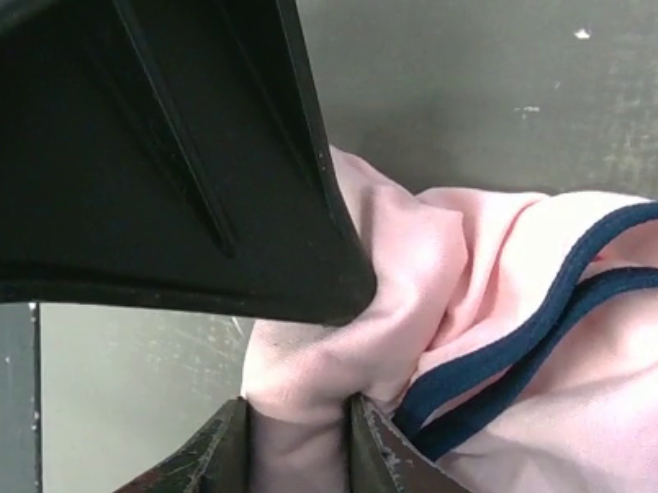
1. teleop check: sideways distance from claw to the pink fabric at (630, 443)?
right 6.1 centimeters
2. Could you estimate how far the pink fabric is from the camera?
about 11.7 centimeters
